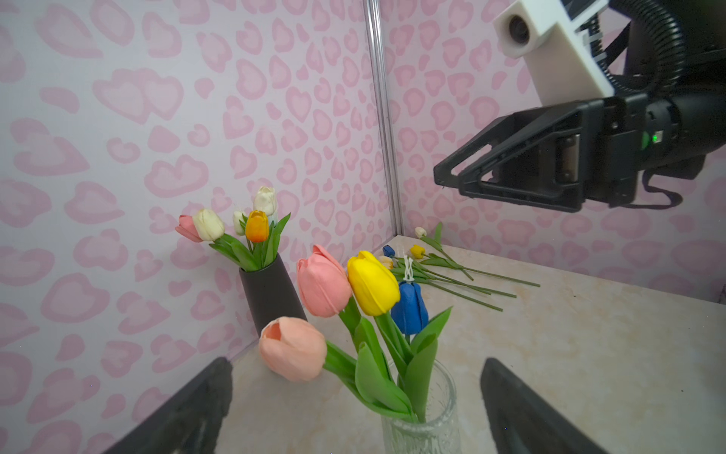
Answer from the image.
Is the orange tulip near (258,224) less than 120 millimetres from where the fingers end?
no
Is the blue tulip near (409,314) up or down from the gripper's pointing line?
In the gripper's own frame, the vertical direction toward the blue tulip near (409,314) is down.
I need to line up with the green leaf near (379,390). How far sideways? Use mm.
It comes to 20 millimetres right.
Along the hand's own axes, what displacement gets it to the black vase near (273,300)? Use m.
Move 0.134 metres left, 0.215 metres down and 0.280 metres forward.
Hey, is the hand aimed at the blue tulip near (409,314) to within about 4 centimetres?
no
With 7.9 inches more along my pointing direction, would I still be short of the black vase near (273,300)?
yes
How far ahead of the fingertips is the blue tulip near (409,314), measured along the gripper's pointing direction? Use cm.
10.0 centimetres more.
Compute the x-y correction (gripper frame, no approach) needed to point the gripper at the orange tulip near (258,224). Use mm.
Shift 126 millimetres left and 65 millimetres down.
